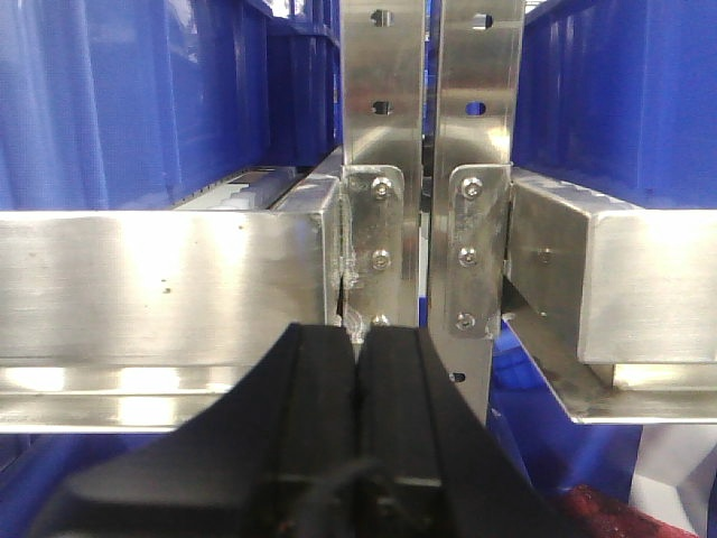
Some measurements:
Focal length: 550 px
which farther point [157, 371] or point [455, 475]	point [157, 371]
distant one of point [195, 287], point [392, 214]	point [392, 214]
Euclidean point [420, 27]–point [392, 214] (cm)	11.3
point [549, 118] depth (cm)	54.3
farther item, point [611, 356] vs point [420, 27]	point [420, 27]
